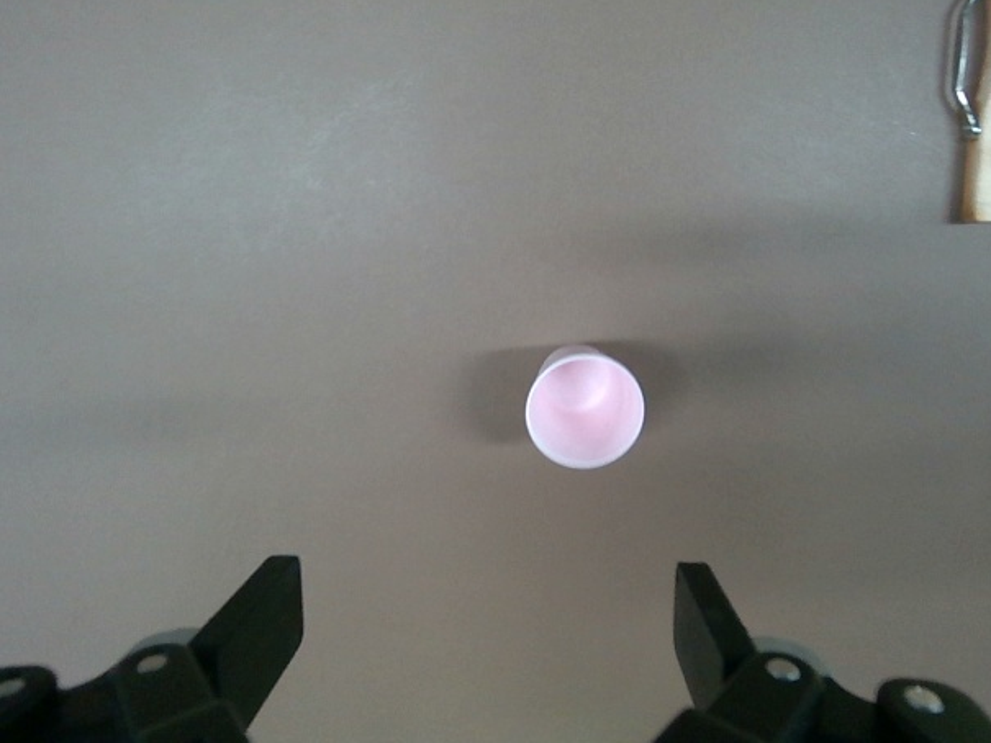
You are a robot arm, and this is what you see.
Determine the axial distance between the fingertips and the cup seen at (585, 408). (in millimetres) A rough figure will do.
Answer:
320
Estimate the left/right move needed to align the gripper with the cup seen at (585, 408). (in millimetres) A rough figure will do. Count right as positive.
Answer:
52
